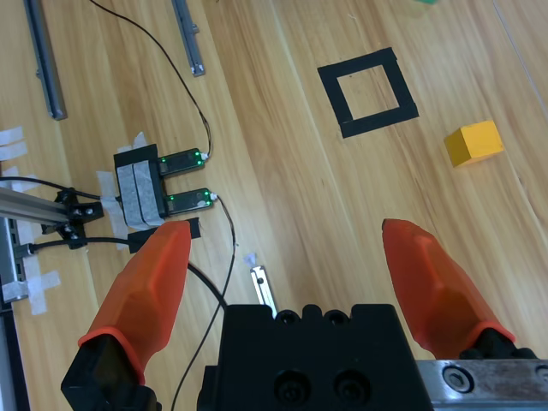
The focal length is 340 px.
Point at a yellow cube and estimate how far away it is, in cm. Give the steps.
Location: (473, 142)
Edges: (467, 125), (479, 160)
Apparent span = sqrt((479 - 467)^2 + (160 - 125)^2) = 37 px
Physical span: about 4.2 cm
Distance = focal length * physical span / apparent span = 340 * 4.2 / 37 = 38.6 cm
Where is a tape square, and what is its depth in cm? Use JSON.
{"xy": [368, 93], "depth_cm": 43.1}
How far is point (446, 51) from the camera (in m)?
0.438
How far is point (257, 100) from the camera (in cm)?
43.2
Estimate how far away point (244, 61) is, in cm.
44.1
